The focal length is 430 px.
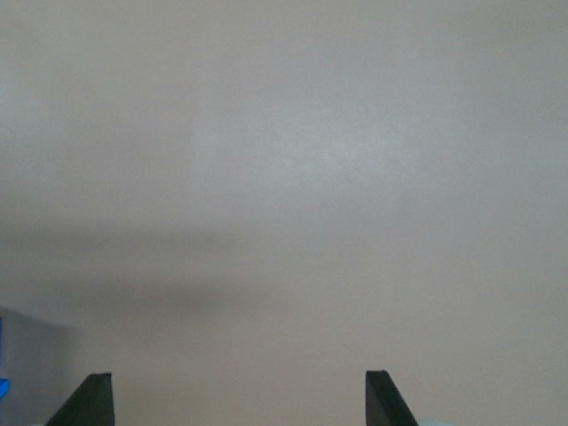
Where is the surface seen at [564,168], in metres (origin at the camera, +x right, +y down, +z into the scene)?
(0.418, -0.066, 0.654)

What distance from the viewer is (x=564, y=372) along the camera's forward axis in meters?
0.682

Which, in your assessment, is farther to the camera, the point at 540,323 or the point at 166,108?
the point at 540,323

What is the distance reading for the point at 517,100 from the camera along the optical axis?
643 millimetres

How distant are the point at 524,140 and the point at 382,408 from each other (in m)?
0.639

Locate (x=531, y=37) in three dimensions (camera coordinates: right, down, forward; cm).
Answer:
(35.9, -25.4, 63.6)

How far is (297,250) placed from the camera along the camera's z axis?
2.125ft

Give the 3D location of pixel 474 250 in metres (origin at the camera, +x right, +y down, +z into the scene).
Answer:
(0.288, 0.058, 0.659)

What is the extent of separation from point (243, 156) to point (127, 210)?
19.1 cm

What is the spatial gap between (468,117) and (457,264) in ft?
0.719

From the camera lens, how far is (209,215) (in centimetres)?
63.7

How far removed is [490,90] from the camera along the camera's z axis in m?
0.640

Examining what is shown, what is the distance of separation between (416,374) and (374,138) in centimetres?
37.0

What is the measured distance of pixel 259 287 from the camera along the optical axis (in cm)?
65.0

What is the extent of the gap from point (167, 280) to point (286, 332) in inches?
7.77

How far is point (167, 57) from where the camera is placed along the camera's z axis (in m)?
0.615

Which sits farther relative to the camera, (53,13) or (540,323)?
(540,323)

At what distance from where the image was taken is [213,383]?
0.659m

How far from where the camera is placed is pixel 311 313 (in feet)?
2.154

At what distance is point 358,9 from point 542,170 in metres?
0.363
